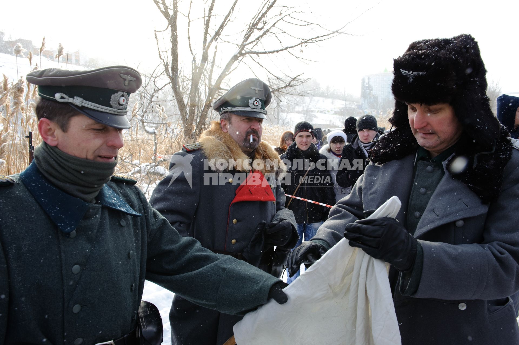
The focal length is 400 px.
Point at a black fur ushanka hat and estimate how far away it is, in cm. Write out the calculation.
Position in the image: (446, 84)
Opposite edges: (403, 53), (499, 126)
Apparent span = √((499 − 403)² + (126 − 53)²) = 121 px
True span ≈ 37.3 cm
Distance from the camera = focal length × true span ÷ apparent span = 400 × 37.3 ÷ 121 = 123.3 cm
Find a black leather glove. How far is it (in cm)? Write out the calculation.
Position in the image: (384, 241)
Opposite edges: (348, 224), (415, 256)
Apparent span = √((415 − 348)² + (256 − 224)²) = 74 px
True span ≈ 20.8 cm
Distance from the camera = focal length × true span ÷ apparent span = 400 × 20.8 ÷ 74 = 112.4 cm
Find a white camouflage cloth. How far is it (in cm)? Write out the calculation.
Position in the image: (330, 302)
Opposite edges: (237, 344), (386, 274)
Apparent span = √((386 − 237)² + (344 − 274)²) = 165 px
True span ≈ 48.9 cm
Distance from the camera = focal length × true span ÷ apparent span = 400 × 48.9 ÷ 165 = 118.5 cm
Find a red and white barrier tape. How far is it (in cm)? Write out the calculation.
Position in the image: (309, 201)
Opposite edges: (285, 194), (332, 206)
Apparent span = √((332 − 285)² + (206 − 194)²) = 49 px
True span ≈ 40.2 cm
Distance from the camera = focal length × true span ÷ apparent span = 400 × 40.2 ÷ 49 = 328.2 cm
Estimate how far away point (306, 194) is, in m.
3.301
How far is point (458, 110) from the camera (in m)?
1.204
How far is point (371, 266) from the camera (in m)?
1.134
